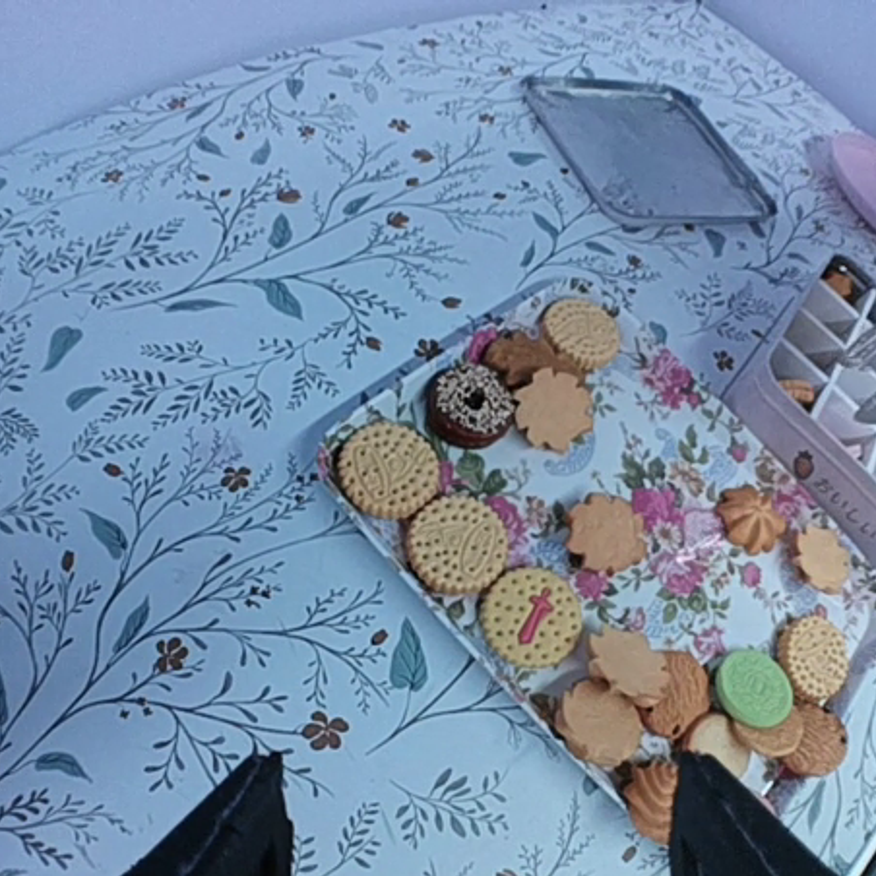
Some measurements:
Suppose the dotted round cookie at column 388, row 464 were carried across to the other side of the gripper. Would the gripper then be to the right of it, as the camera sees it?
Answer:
no
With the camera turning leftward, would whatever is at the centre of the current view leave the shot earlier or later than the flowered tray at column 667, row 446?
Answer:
later
